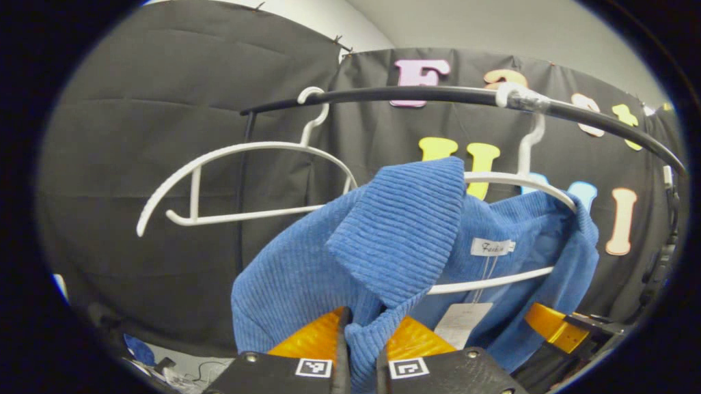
Question: How much distance separates the camera from pixel (523, 124)? In millimetres, please. Leave out the unit.
Answer: 625

Question: Using depth, how far is pixel (331, 171) from pixel (205, 208)? In millimetres, please. Leave out the unit.
Answer: 598

Question: Between pixel (339, 130) and pixel (251, 226), which is nearer the lens?
Answer: pixel (251, 226)

Question: Pixel (205, 208) closer than 400 mm to the lens?
Answer: no

Question: What's the 3D distance pixel (208, 235) to pixel (523, 124)? In millimetres, please. Leave out the unit.
Answer: 1366

